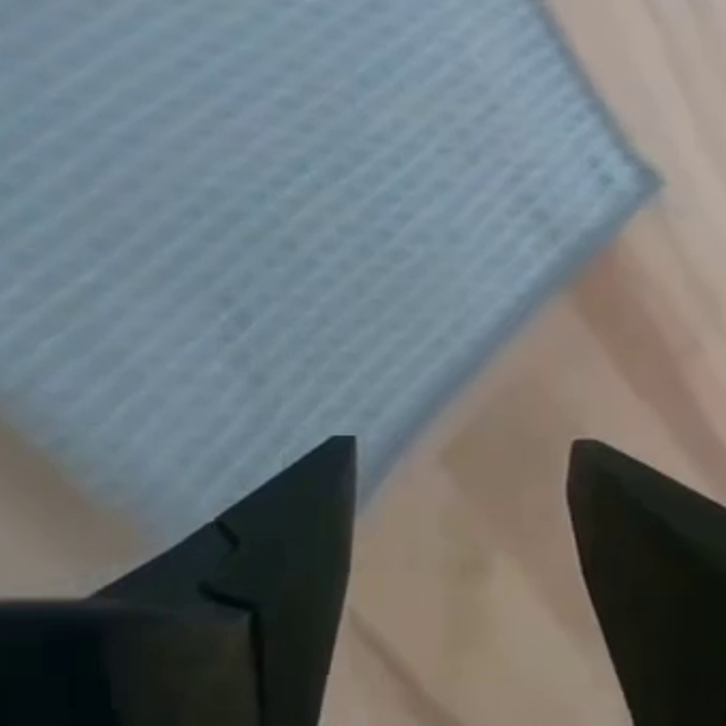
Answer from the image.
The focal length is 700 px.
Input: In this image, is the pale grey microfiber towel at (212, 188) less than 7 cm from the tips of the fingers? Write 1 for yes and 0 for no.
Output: 0
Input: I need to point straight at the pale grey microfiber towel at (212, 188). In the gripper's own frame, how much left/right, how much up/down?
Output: 5.9 cm left and 3.2 cm up
